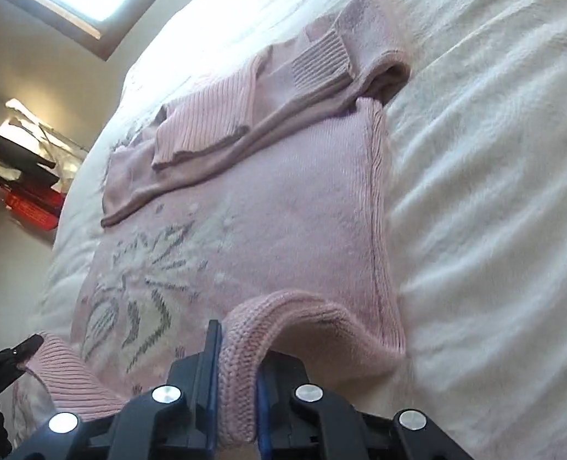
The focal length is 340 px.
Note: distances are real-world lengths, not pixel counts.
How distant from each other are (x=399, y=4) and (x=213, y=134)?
0.27 m

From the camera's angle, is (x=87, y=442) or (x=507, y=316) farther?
(x=507, y=316)

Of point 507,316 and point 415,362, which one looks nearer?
point 507,316

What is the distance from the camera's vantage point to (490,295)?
146 mm

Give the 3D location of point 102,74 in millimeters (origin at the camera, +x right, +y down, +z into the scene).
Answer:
(-1238, -1134, 1962)

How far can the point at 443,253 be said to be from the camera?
172 millimetres

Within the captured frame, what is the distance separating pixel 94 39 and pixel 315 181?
230.5 centimetres

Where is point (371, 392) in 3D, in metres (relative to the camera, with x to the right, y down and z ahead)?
(0.051, 0.088, 0.166)

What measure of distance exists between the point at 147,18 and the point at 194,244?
79.90 inches

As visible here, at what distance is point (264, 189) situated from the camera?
0.31 m

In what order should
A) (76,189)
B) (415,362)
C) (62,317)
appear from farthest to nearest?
(76,189), (62,317), (415,362)

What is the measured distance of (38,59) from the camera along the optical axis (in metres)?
1.74

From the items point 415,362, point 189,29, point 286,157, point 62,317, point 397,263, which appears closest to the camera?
point 415,362

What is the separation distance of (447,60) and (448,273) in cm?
16.8

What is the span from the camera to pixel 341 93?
0.29m

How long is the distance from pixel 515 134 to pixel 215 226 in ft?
0.91

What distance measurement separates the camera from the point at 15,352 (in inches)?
10.52

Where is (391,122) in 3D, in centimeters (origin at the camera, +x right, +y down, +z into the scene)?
(8.3, -8.0, 23.7)

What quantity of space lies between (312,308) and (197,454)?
0.246ft

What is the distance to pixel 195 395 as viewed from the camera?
8.2 centimetres

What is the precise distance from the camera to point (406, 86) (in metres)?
0.24

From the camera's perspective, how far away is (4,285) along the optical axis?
1.68 m

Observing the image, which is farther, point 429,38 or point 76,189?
point 76,189
